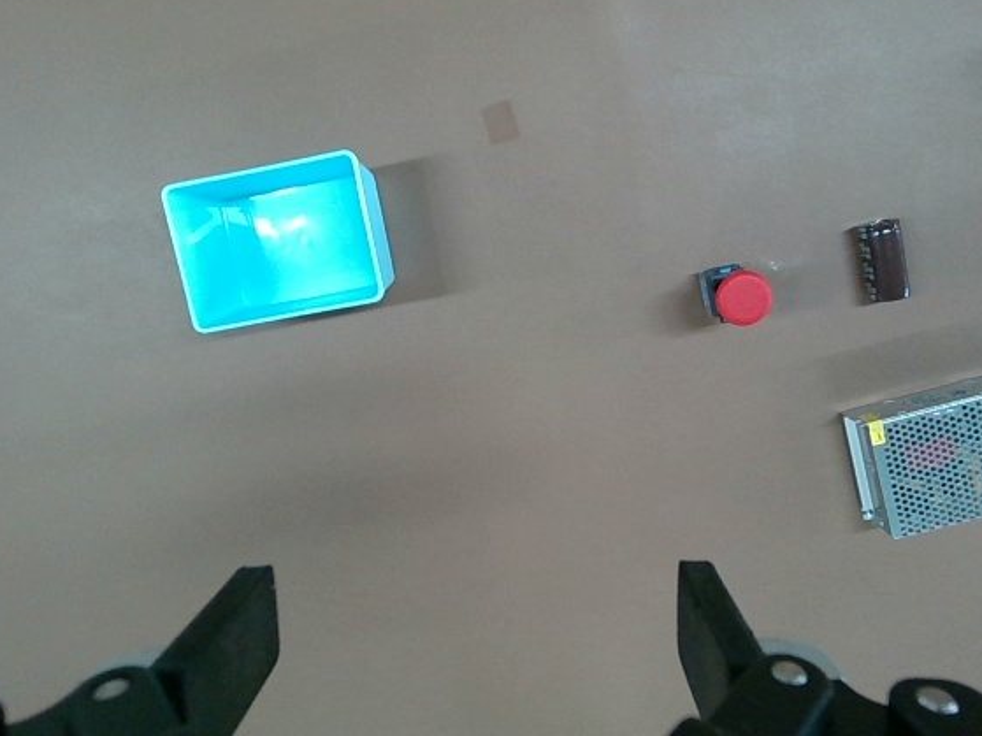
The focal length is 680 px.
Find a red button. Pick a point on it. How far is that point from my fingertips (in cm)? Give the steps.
Where the fingertips would meet: at (481, 579), depth ≈ 16.4 cm
Red button: at (742, 295), depth ≈ 47.3 cm
Ahead = object depth - fingertip depth = 47.3 - 16.4 = 30.9 cm
Right of the fingertips ≈ 16.2 cm
Down from the fingertips ≈ -8.0 cm
Straight-line distance = √(ahead² + right² + down²) = √(30.9² + 16.2² + (-8.0)²) = 35.8 cm
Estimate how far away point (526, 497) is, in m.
0.577
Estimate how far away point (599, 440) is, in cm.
56.9
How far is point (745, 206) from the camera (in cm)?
54.0
